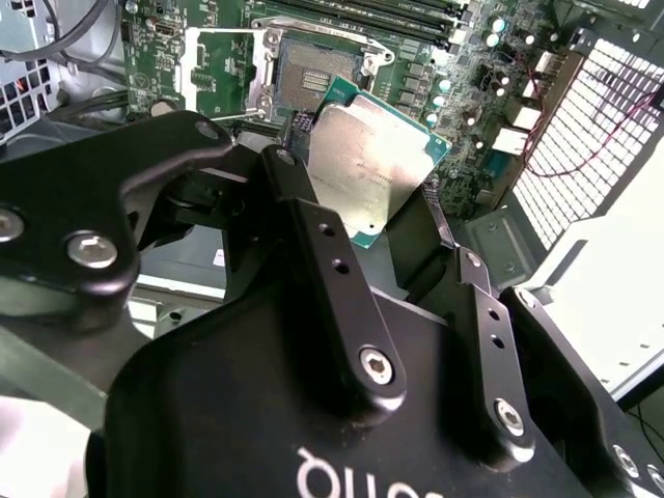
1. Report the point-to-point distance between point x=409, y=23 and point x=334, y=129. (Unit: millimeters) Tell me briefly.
roughly 186 millimeters
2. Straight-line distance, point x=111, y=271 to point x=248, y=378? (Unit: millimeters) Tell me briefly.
Best guess: 27 millimeters.
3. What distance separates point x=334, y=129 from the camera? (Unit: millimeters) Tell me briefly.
Estimated at 139 millimeters.
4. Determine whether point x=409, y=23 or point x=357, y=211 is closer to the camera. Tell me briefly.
That's point x=357, y=211.
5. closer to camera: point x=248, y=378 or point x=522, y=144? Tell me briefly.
The closer one is point x=248, y=378.
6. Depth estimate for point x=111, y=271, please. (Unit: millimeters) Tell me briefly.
Depth: 62 millimeters.
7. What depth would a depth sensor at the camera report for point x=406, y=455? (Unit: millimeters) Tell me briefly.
Roughly 66 millimeters.
